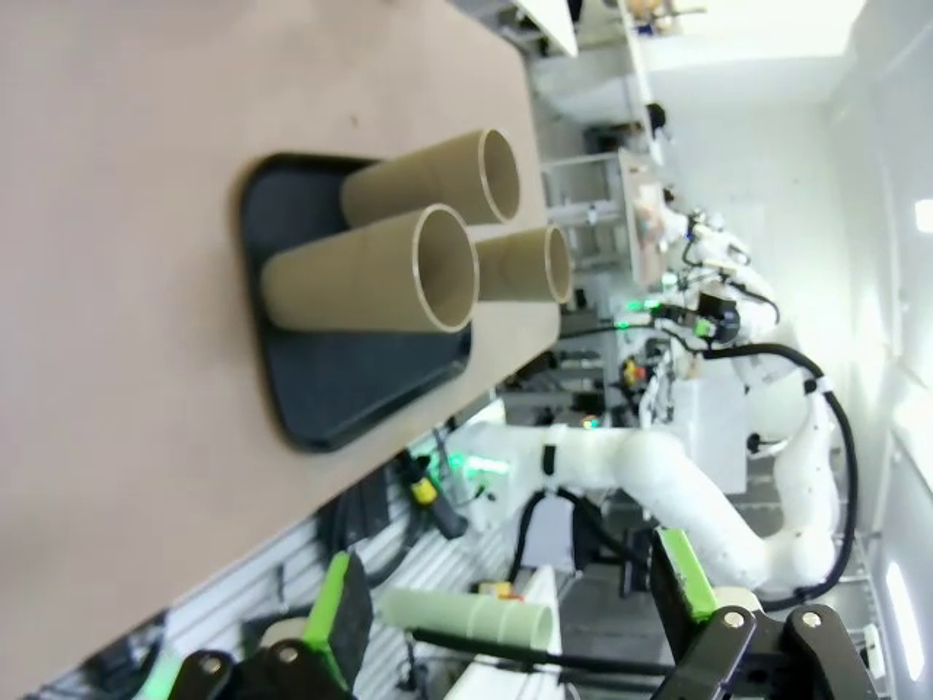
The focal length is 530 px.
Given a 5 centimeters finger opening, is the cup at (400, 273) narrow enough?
No.

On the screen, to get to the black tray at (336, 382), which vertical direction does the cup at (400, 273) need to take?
Down.

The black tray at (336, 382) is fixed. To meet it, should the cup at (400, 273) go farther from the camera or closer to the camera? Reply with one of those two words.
Farther.

